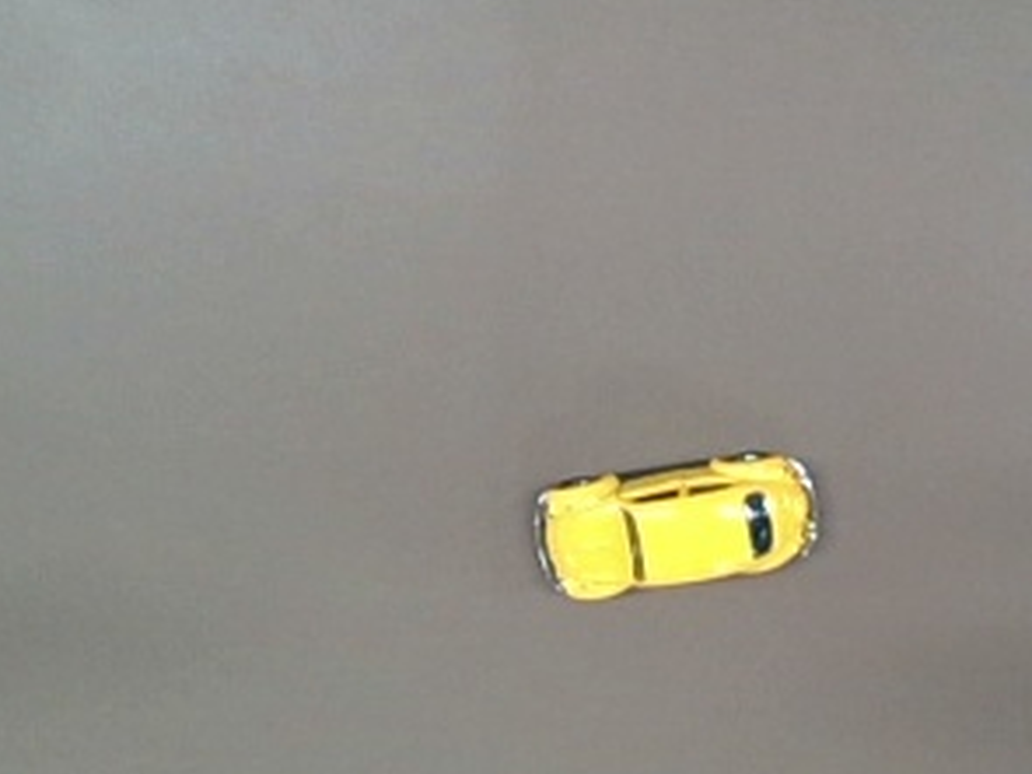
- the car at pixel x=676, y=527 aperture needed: 43 millimetres.
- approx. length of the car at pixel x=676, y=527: 110 millimetres.
